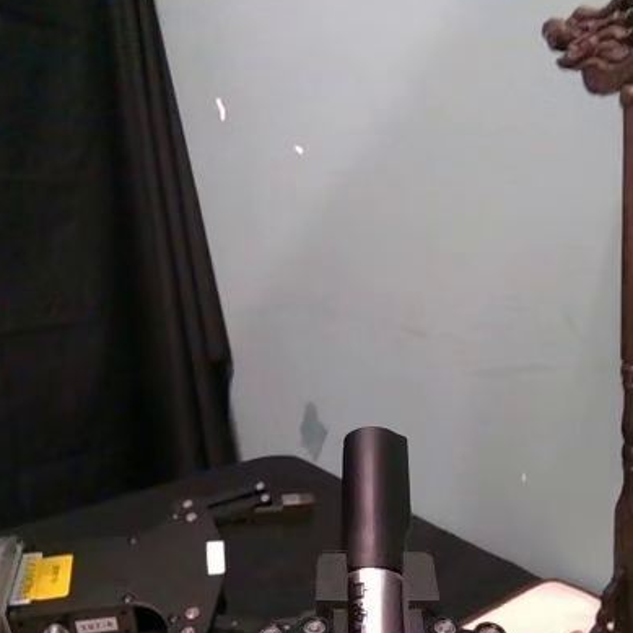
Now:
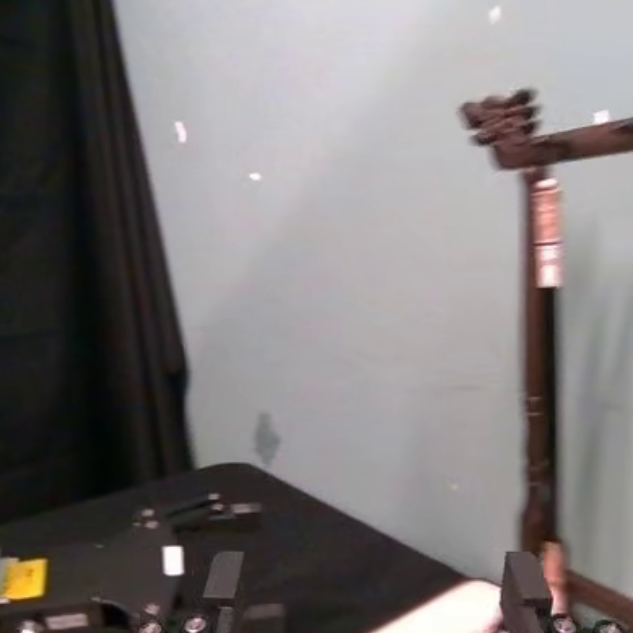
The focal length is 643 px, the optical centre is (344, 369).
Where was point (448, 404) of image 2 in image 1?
[516, 385]
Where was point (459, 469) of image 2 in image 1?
[529, 457]
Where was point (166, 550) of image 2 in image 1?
[208, 546]
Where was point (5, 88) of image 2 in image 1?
[41, 71]
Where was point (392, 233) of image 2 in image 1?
[451, 198]
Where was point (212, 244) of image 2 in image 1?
[253, 226]
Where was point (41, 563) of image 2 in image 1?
[67, 560]
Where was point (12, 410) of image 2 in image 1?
[52, 403]
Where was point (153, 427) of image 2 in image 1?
[195, 419]
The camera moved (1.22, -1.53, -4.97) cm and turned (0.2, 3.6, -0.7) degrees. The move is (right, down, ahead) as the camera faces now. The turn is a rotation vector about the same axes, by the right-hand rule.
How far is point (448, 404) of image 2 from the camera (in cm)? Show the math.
In image 1: (516, 385)
Lens distortion: small
Without the rotation = (516, 385) rotated by (-0.2, -3.6, 0.7) degrees = (473, 389)
Disparity in x = 473 − 448 = 25 px
Pixels from centre = 473 − 344 = 129 px
Depth = (focal length × move right − pixels from centre × move ahead) / disparity = (643 × 1.22 − 129 × (-4.97)) / 25 = (784.46 − (-641.13)) / 25 = 1425.59 / 25 = 57.0 cm
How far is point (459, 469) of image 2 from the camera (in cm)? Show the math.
In image 1: (529, 457)
Lens distortion: small
Without the rotation = (529, 457) rotated by (-0.2, -3.6, 0.7) degrees = (485, 460)
Disparity in x = 485 − 459 = 26 px
Pixels from centre = 485 − 344 = 141 px
Depth = (focal length × move right − pixels from centre × move ahead) / disparity = (643 × 1.22 − 141 × (-4.97)) / 26 = (784.46 − (-700.77)) / 26 = 1485.23 / 26 = 57.1 cm
